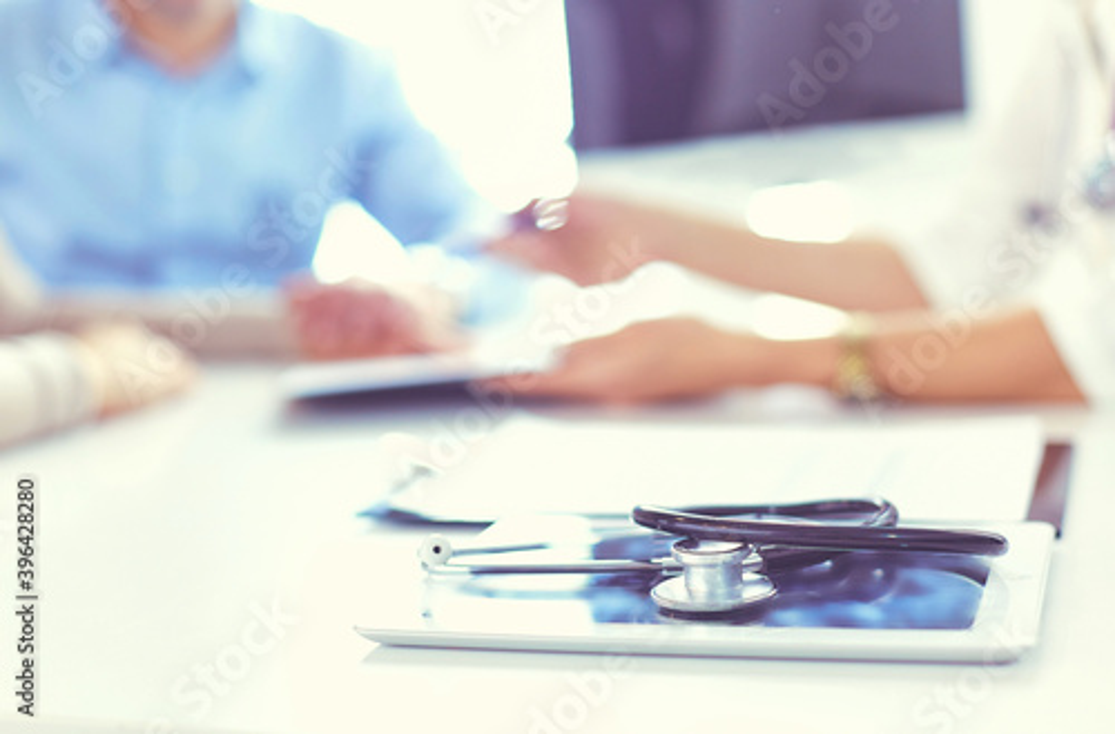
How long does the tablet computer near column 766, row 632 measure from end to end?
24 centimeters
I want to know how far the stethoscope tubing is from the camera.
74 centimeters
What is the Euclidean distance between the stethoscope chest piece near column 714, row 578 and the gold bracelet near column 857, row 362?
59 centimeters
What would the stethoscope chest piece measure tip to tip?
4 centimeters
Of the stethoscope chest piece and the white paper near column 739, row 467, which one is farther from the camera?
the white paper
Figure out whether the tablet computer near column 766, row 632 or the gold bracelet is nearer the camera.
the tablet computer
